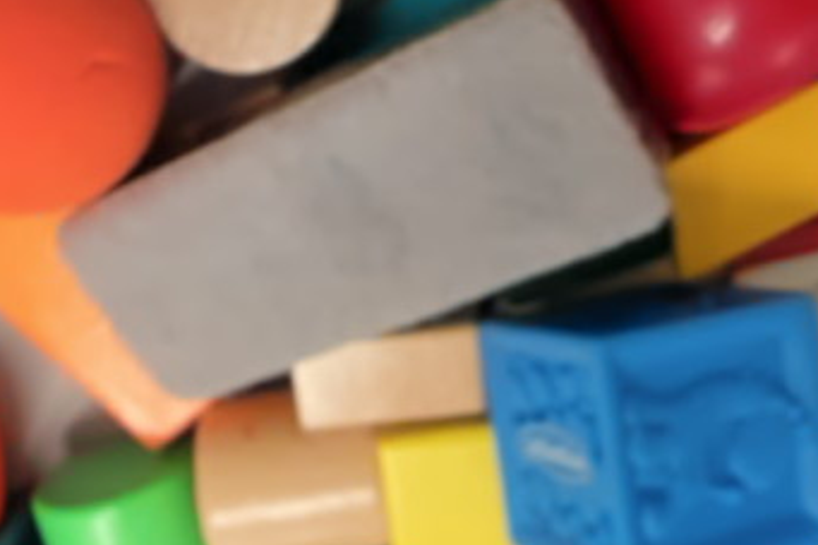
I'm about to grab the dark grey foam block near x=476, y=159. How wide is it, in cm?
~5.2 centimetres.
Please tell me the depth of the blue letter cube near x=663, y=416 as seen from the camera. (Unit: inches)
~9.6 inches.
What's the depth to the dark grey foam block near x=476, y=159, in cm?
~23.1 centimetres.
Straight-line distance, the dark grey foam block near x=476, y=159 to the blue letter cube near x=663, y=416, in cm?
~6.4 centimetres.
